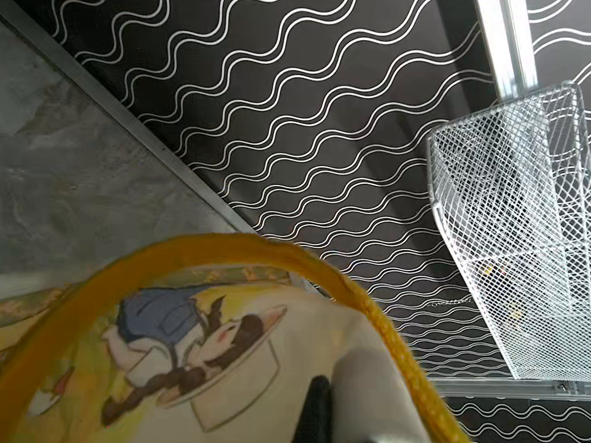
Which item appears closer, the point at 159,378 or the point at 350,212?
the point at 159,378

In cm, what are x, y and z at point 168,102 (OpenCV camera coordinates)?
(-14.4, -13.1, 37.6)

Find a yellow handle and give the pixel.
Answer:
(382, 330)

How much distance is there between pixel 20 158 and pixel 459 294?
1.997 feet

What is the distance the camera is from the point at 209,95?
355 millimetres

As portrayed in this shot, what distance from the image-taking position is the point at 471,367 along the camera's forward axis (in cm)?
72.5

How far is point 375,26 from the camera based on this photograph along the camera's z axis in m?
0.256

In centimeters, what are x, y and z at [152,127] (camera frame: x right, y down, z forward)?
(-17.6, -11.2, 41.0)

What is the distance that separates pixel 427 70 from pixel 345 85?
0.082 metres

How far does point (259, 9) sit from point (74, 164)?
0.223 meters

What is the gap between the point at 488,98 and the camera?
0.270m

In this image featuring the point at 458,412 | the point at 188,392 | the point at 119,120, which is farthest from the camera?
the point at 119,120

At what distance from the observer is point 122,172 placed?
356mm

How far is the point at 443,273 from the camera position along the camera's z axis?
1.672 ft

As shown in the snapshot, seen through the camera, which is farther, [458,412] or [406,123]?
[406,123]

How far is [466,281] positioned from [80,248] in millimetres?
362

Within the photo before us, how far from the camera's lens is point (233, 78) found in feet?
1.088

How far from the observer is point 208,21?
11.51 inches
